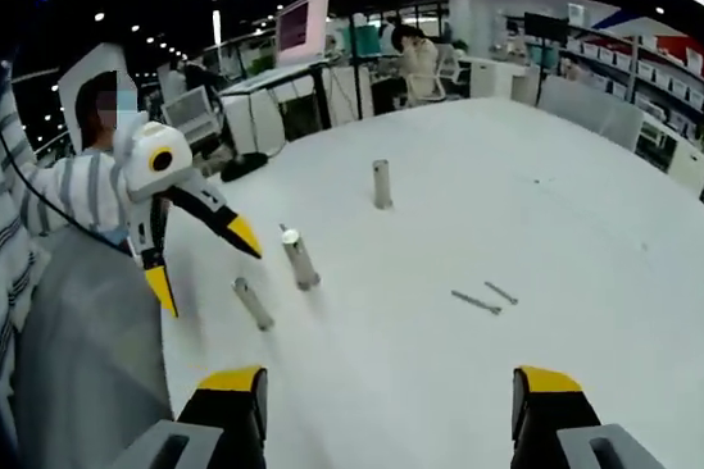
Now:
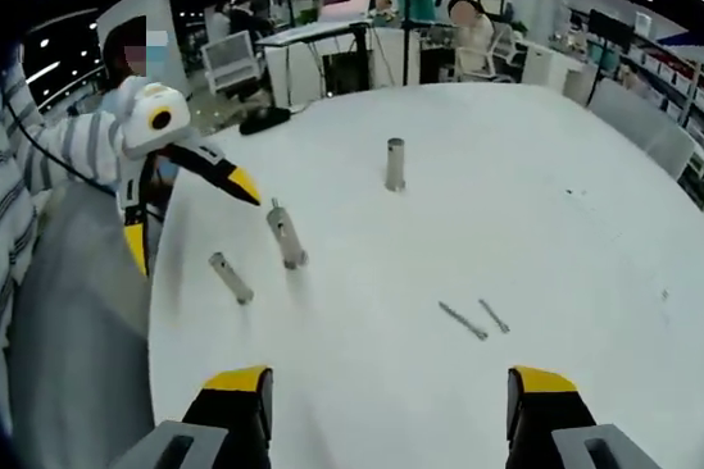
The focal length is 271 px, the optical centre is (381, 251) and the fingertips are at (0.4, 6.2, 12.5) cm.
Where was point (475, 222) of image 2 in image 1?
[462, 221]
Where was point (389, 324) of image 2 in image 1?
[411, 319]
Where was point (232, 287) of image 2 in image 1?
[254, 314]
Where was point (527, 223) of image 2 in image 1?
[509, 214]
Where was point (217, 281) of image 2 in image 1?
[238, 310]
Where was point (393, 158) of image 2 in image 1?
[379, 178]
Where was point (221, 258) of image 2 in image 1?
[243, 281]
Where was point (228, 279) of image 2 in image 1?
[251, 305]
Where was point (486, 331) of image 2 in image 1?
[499, 305]
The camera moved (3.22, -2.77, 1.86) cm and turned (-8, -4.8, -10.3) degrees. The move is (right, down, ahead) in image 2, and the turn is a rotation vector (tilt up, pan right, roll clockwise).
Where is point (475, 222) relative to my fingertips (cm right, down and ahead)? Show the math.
In image 1: (462, 221)
Lens distortion: small
Corrected for the turn = (462, 221) rotated by (8, 4.8, 10.3) degrees = (497, 199)
Shift in y = 199 - 222 = -23 px
Pixels from centre = 199 - 251 = -52 px
Depth = (focal length · move down - pixels from centre · move ahead) / shift = (271 · (-2.77) - (-52) · 1.86) / (-23) = (-750.67 - (-96.72)) / (-23) = -653.95 / (-23) = 28.4 cm
Right of the camera ≈ 10.2 cm
Down from the camera ≈ -3.2 cm
From the fingertips = (right, down, depth) - fingertips = (10.2, -3.2, 28.4) - (0.4, 6.2, 12.5) = (9.8, -9.4, 15.9) cm
Would the fingertips close on that exact spot? no
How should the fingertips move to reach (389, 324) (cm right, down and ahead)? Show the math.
In image 1: (411, 319)
Lens distortion: small
Corrected for the turn = (411, 319) rotated by (8, 4.8, 10.3) degrees = (424, 287)
Shift in y = 287 - 324 = -37 px
Pixels from centre = 287 - 251 = 36 px
Depth = (focal length · move down - pixels from centre · move ahead) / shift = (271 · (-2.77) - 36 · 1.86) / (-37) = (-750.67 - 66.96) / (-37) = -817.63 / (-37) = 22.1 cm
Right of the camera ≈ 0.6 cm
Down from the camera ≈ 6.1 cm
From the fingertips = (right, down, depth) - fingertips = (0.6, 6.1, 22.1) - (0.4, 6.2, 12.5) = (0.2, -0.1, 9.6) cm
Would the fingertips close on that exact spot? no
